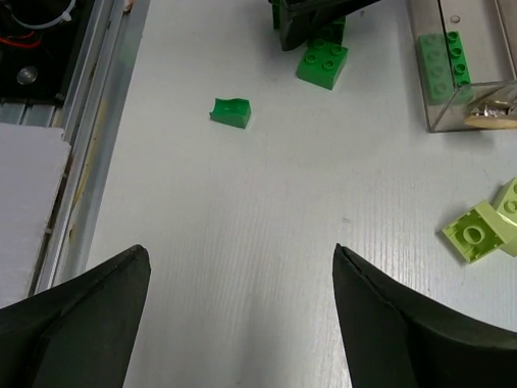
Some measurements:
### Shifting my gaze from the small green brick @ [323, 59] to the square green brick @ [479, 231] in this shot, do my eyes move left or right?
Right.

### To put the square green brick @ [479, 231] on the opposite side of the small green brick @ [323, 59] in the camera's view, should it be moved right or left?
Left.

